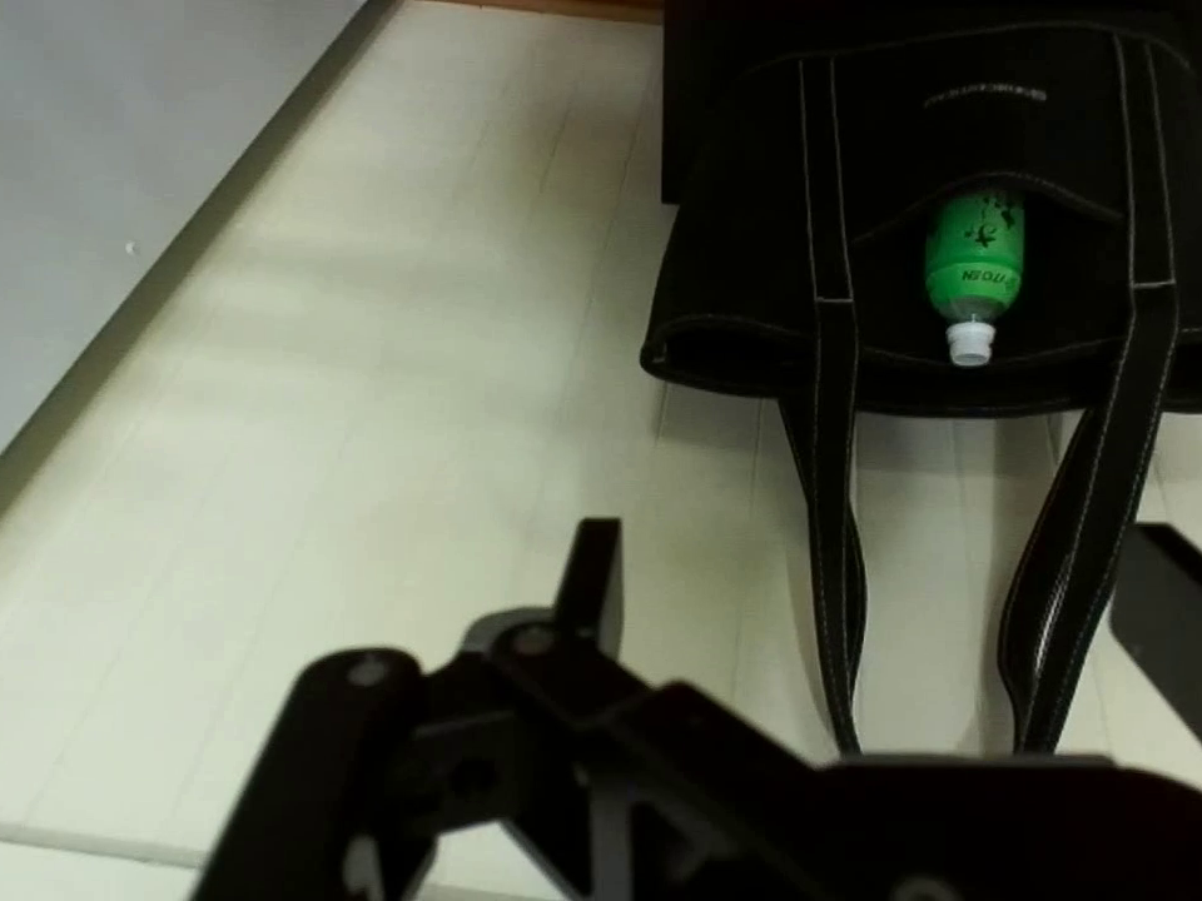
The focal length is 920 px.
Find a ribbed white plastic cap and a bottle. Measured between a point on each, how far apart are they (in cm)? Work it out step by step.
Ribbed white plastic cap: at (970, 335), depth ≈ 60.5 cm
Bottle: at (977, 233), depth ≈ 60.4 cm
Difference in the image plane ≈ 6.8 cm
Depth difference = 60.5 − 60.4 = 0.1 cm
Straight-line distance = √(difference in the image plane² + depth difference²) = √(6.8² + 0.1²) = 6.8 cm
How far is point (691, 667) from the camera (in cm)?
64.0
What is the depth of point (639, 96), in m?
1.13
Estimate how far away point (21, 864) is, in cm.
53.6
